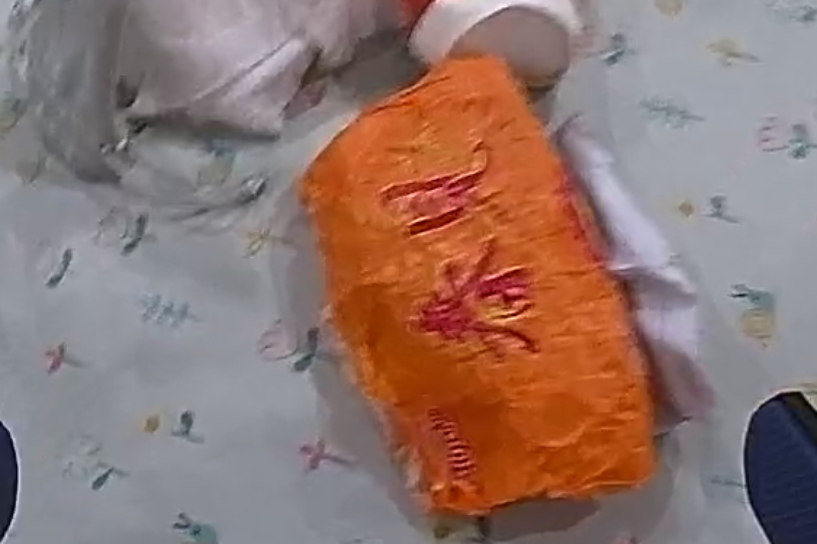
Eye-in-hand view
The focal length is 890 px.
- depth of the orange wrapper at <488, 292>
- 0.242 meters
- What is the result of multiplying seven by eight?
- Fifty-six
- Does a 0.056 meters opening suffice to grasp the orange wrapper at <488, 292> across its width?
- no
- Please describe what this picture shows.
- A crinkled orange package with reddish-pink markings lies on a pale surface printed with small plant-like motifs, with translucent plastic and white items nearby and dark, rounded tips at the left and right edges.
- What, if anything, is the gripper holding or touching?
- Nothing that can be seen
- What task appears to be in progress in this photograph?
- Possibly picking up a packaged item
